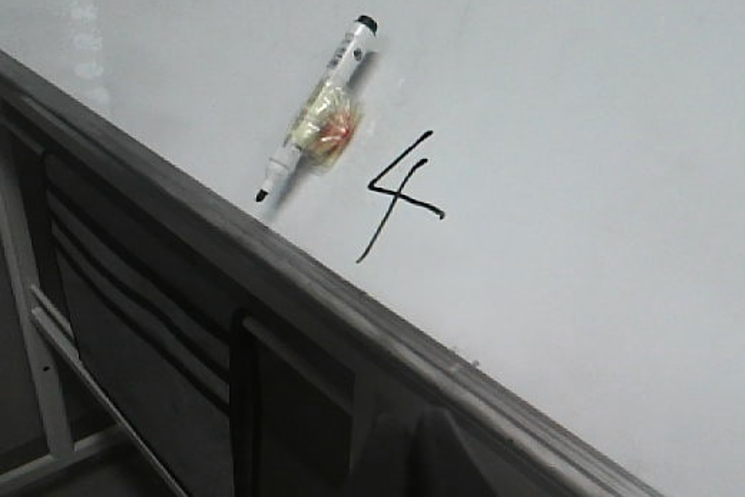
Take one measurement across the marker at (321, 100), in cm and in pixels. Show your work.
True size: about 13.0 cm
Edge pixels: (262, 199), (371, 19)
Apparent size = sqrt((371 - 262)^2 + (199 - 19)^2) = 210 px
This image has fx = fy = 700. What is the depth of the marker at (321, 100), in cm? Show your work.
Distance from the camera = focal length * true size / apparent size = 700 * 13.0 / 210 = 43.3 cm
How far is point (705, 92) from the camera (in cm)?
32.7
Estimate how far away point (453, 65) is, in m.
0.41
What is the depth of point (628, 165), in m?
0.33
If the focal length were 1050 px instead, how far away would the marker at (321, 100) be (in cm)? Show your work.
Distance from the camera = focal length * true size / apparent size = 1050 * 13.0 / 210 = 65.0 cm
